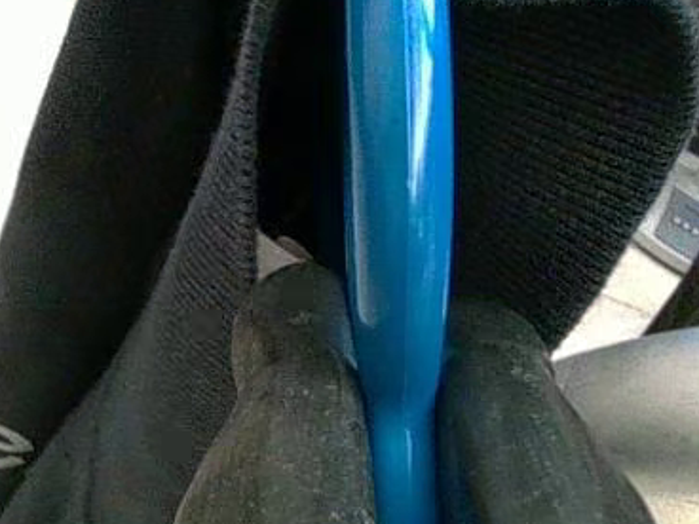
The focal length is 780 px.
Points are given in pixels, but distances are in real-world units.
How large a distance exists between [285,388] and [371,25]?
0.115 ft

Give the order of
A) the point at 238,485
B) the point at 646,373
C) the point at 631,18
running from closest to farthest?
the point at 238,485, the point at 631,18, the point at 646,373

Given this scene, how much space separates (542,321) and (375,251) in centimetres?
4.0

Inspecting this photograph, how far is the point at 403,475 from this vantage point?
0.232 feet

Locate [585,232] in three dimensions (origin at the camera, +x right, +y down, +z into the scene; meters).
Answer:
(0.029, -0.003, 0.095)

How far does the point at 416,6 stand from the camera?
7.3 cm

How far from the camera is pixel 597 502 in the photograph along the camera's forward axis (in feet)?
0.20

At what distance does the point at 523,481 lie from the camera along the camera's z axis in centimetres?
6.1

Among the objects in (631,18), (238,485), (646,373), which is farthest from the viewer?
(646,373)

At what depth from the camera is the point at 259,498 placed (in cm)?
5.8

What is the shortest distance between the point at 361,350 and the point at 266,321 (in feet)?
0.04

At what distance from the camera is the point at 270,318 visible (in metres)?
0.08

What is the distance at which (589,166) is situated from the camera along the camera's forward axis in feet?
0.30

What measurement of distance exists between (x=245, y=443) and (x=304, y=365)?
0.01 metres

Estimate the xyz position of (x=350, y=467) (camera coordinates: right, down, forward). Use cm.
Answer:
(0.0, 1.7, 6.2)

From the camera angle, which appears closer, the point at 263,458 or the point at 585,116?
the point at 263,458

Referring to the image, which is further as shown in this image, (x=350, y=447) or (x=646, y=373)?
(x=646, y=373)

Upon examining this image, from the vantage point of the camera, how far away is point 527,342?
79 mm

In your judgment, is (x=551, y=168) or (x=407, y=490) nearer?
(x=407, y=490)

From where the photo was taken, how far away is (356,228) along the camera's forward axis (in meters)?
0.07

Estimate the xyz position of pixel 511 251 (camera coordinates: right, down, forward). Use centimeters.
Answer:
(2.1, -0.1, 10.2)

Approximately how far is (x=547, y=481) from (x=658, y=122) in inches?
1.85

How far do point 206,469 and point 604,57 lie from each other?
2.41 inches
